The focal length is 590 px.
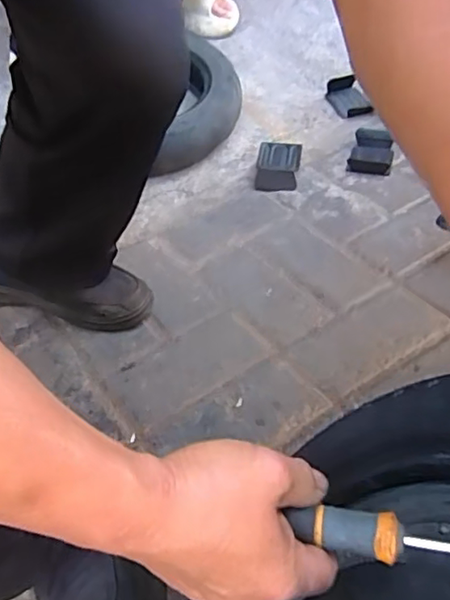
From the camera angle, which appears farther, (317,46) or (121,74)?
(317,46)

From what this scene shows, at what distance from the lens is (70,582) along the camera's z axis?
0.437 meters

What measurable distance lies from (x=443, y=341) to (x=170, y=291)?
34.9 cm

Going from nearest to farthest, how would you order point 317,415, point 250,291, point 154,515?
point 154,515, point 317,415, point 250,291

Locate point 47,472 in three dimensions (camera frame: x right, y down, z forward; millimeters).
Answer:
(-72, 69, 238)

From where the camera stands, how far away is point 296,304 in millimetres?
767

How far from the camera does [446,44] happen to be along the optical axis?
0.932 ft

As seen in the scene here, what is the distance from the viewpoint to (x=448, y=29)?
28.3 centimetres

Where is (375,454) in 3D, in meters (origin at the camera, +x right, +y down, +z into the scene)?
(0.101, 0.103, 0.404)

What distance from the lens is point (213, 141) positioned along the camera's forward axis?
0.981m

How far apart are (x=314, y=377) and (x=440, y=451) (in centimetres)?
31.4

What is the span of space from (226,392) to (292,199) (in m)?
0.375

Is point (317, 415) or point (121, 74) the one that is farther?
point (317, 415)

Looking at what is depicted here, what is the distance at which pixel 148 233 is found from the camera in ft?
2.878

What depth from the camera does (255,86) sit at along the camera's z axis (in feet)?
3.742

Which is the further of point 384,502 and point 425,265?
point 425,265

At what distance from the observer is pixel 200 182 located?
3.177 ft

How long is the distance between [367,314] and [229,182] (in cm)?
35.2

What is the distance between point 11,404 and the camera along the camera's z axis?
0.235 meters

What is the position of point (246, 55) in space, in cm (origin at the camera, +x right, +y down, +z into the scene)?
(4.4, -50.6, 120.4)

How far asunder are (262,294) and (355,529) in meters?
0.488

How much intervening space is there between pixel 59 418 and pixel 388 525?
0.176 metres

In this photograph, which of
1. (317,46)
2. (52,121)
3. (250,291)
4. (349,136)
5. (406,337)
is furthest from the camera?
(317,46)
